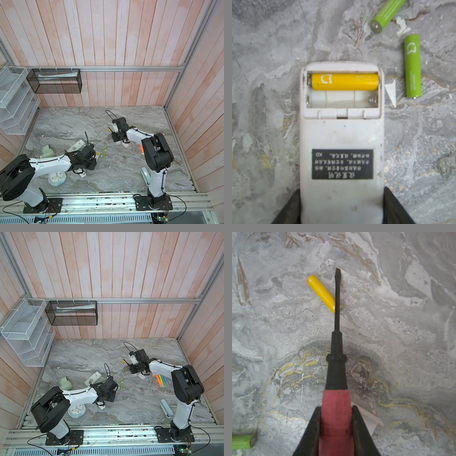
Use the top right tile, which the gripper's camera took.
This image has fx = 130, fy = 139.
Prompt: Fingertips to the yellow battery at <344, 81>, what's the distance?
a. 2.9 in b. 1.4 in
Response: a

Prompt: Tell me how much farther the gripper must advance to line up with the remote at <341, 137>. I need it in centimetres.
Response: 0.7 cm

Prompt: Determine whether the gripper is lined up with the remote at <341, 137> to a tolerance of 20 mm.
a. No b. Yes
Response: a

